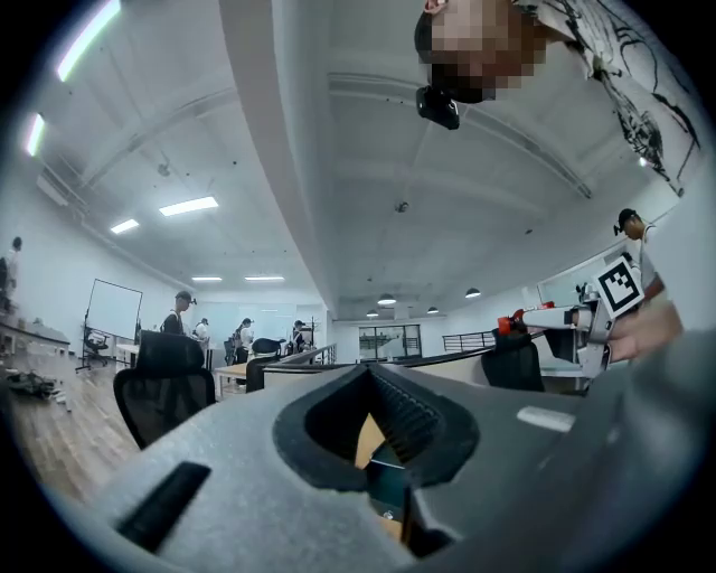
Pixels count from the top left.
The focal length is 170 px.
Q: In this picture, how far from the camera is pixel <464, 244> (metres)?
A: Pixel <464, 244> lies at roughly 4.356 m from the camera.
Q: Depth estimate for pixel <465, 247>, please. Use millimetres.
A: The distance between the lens and pixel <465, 247> is 4504 mm.
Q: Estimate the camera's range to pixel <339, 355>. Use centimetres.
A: The depth of pixel <339, 355> is 629.5 cm.
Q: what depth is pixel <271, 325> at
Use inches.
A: Pixel <271, 325> lies at roughly 191.4 in from the camera.
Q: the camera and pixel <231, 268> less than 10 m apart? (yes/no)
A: Yes
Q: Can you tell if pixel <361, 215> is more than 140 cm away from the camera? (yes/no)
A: Yes
